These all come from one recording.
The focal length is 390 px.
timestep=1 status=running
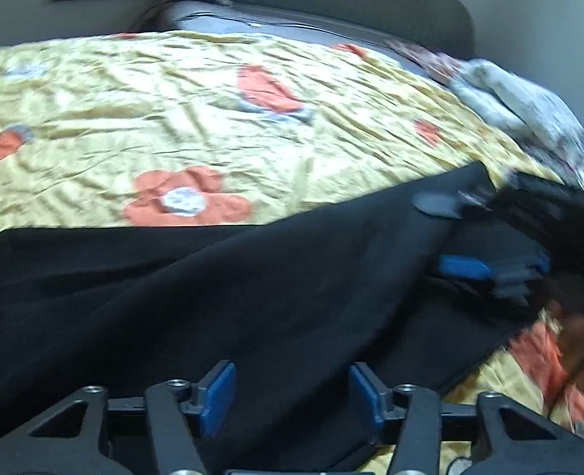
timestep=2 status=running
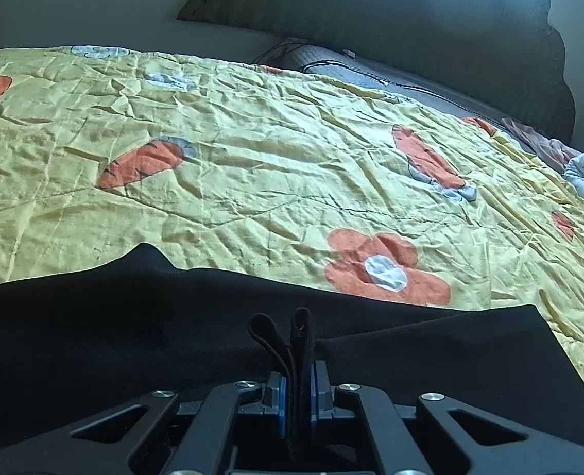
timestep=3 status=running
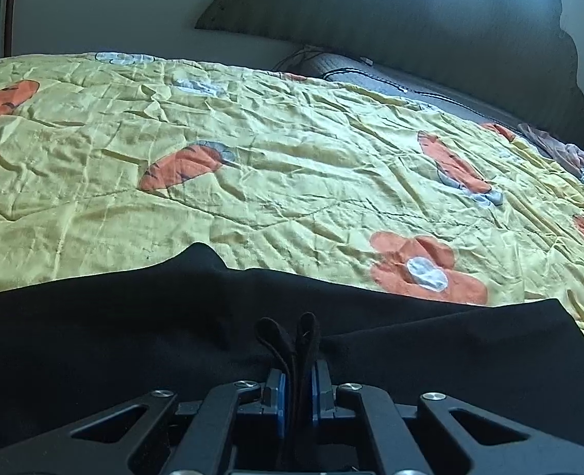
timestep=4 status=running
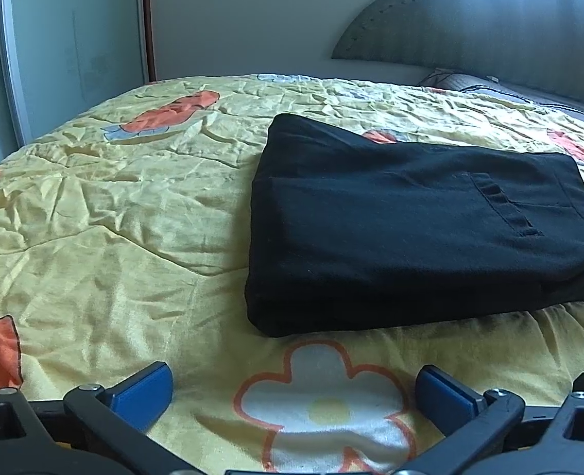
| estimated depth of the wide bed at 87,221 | 9.8 in |
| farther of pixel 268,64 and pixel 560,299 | Pixel 268,64 |
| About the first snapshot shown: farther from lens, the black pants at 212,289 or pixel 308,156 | Pixel 308,156 |
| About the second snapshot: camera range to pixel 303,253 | 10.4 in |
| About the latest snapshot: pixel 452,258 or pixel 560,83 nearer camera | Pixel 452,258 |
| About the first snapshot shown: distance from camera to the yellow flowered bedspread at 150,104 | 15.9 in |
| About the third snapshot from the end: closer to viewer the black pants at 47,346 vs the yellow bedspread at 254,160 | The black pants |
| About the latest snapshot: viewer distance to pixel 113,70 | 47.1 in |
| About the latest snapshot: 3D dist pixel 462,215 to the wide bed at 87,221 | 9.9 in |
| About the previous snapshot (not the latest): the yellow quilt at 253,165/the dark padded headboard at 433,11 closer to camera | The yellow quilt |
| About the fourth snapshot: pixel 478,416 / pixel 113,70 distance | 57.8 in |
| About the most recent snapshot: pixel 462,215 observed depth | 8.4 in |
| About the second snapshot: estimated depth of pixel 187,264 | 8.8 in |
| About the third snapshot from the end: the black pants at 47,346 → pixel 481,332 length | 9.6 in |
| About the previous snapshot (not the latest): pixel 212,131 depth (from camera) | 14.9 in |
